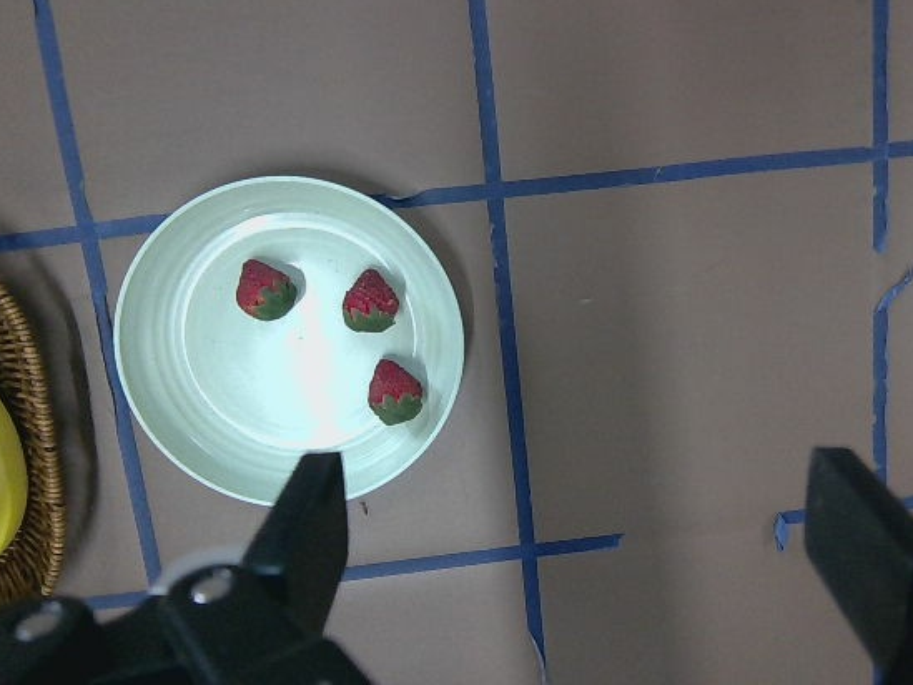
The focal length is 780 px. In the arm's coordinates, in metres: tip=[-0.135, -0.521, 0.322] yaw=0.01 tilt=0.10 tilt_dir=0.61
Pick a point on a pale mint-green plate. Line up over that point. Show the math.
Pale mint-green plate: at (233, 393)
Spot straight below the gripper: (508, 268)
Gap right in the image ≈ -0.168 m
Gap up in the image ≈ -0.072 m
Image right, in the arm's axes = (cos(yaw), sin(yaw)) = (cos(0.01), sin(0.01)) = (1.000, 0.010)
Image up, in the arm's axes = (-sin(yaw), cos(yaw)) = (-0.010, 1.000)
Move = gap right × image right + gap up × image up = -0.168 × (1.000, 0.010) + (-0.072) × (-0.010, 1.000) = (-0.167, -0.074) m
Target = tip + move = (-0.135, -0.521) + (-0.167, -0.074) = (-0.302, -0.595) m
Length of the move = √((-0.167)² + (-0.074)²) = 0.183 m
Lined up before moving (within 0.02 m)? 0.183 ≥ 0.02, so no
